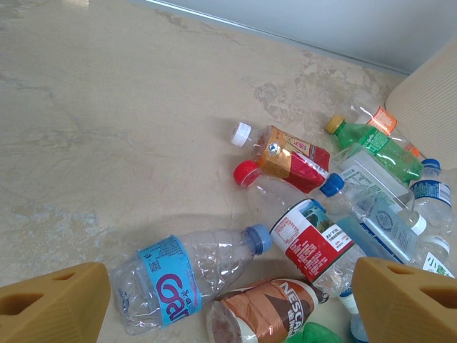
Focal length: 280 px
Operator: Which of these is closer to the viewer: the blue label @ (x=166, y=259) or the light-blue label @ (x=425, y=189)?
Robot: blue label
